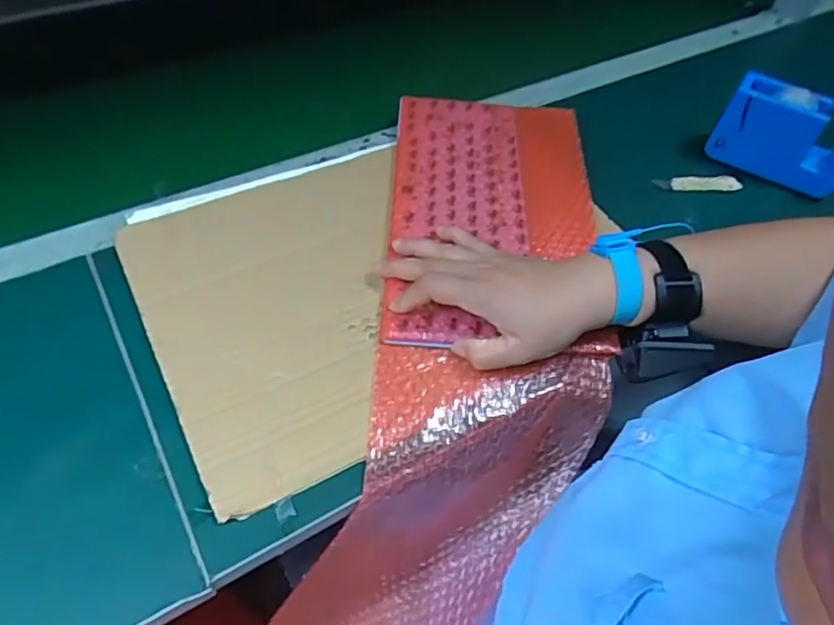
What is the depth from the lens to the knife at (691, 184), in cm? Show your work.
Edges: (653, 183), (742, 183)
True span across the view ≈ 9.3 cm
Span in pixels = 742 - 653 = 89 px
Focal length ≈ 580 px
Depth = focal length · true span / span in pixels = 580 · 9.3 / 89 = 60.6 cm
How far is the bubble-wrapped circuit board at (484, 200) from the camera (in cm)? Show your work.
Edges: (470, 102), (449, 347)
True span across the view ≈ 22.7 cm
Span in pixels = √((470 - 449)² + (347 - 102)²) = 246 px
Depth = focal length · true span / span in pixels = 580 · 22.7 / 246 = 53.5 cm
